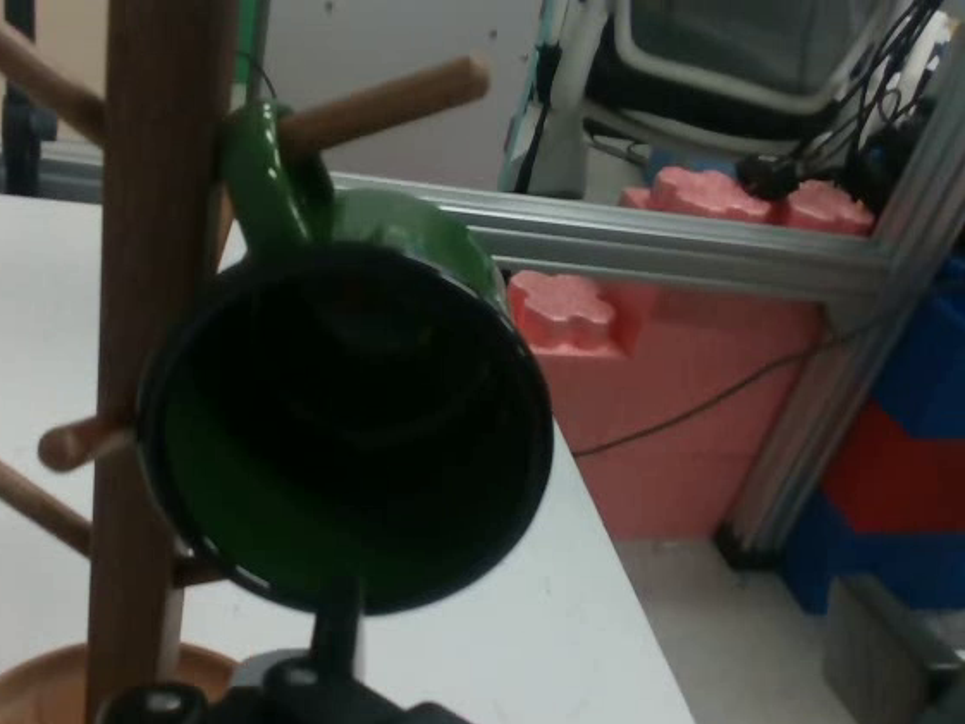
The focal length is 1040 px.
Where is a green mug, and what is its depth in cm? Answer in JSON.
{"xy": [348, 415], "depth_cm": 30.9}
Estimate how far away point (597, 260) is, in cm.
109.6
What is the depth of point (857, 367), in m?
1.28
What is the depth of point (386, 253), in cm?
20.6
